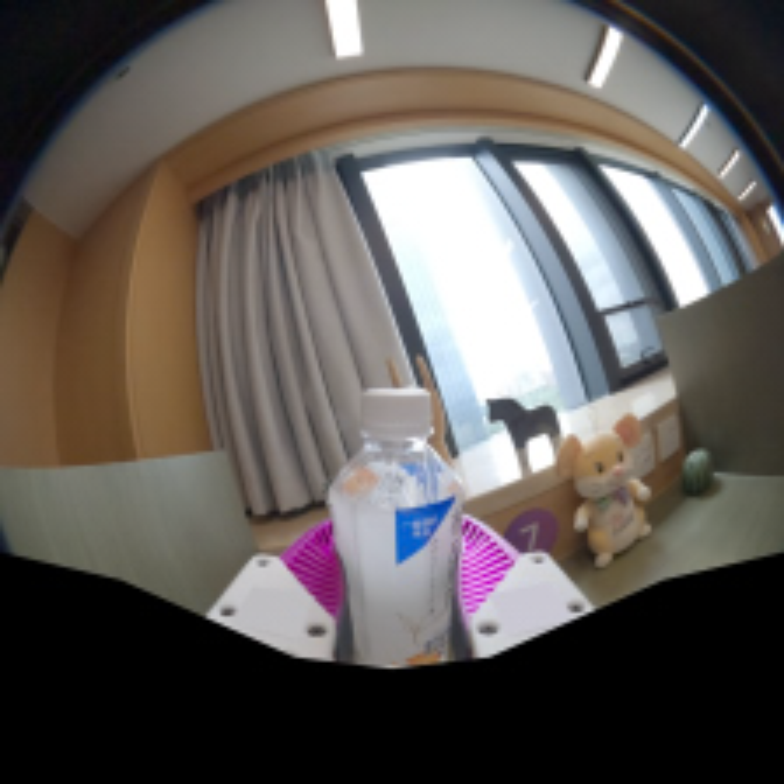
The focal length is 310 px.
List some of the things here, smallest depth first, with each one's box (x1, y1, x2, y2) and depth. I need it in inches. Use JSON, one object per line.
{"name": "plush mouse toy", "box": [556, 413, 651, 567], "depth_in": 15.3}
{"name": "black horse figurine", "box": [486, 399, 560, 472], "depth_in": 22.3}
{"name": "gray curtain", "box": [196, 154, 413, 514], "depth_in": 32.8}

